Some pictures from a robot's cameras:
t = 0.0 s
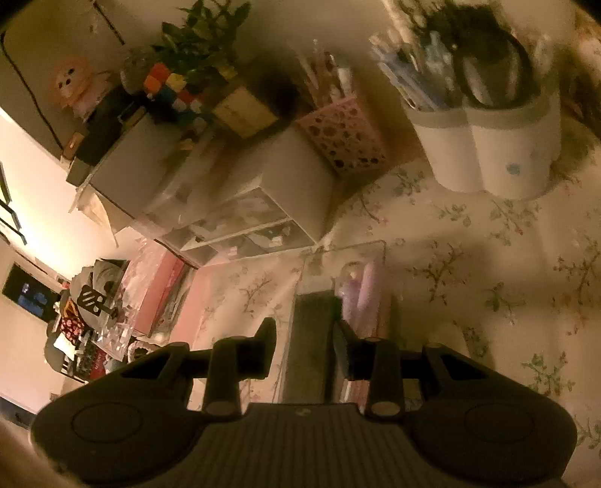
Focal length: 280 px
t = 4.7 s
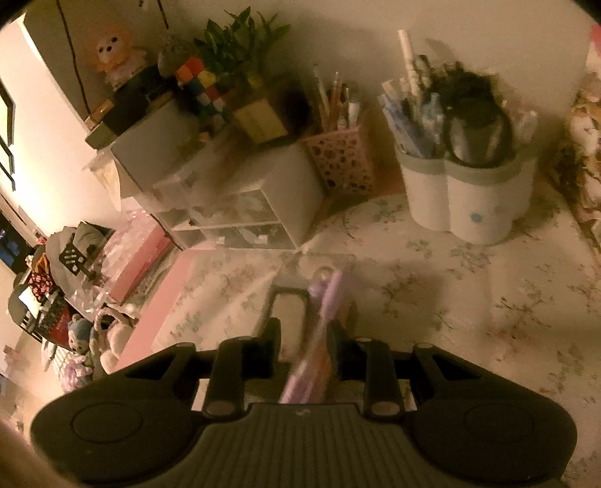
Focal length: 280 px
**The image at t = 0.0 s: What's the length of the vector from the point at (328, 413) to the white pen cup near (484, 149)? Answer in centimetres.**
20.0 cm

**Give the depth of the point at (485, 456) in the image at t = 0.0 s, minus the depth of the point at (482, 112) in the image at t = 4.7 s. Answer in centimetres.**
-13.1 cm

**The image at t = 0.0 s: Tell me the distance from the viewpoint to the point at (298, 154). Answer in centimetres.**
27.7 cm

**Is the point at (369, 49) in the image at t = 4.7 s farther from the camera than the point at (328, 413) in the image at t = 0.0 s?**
Yes

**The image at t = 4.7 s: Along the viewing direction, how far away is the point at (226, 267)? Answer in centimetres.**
36.3 cm

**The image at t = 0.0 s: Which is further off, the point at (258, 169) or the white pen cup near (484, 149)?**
The point at (258, 169)

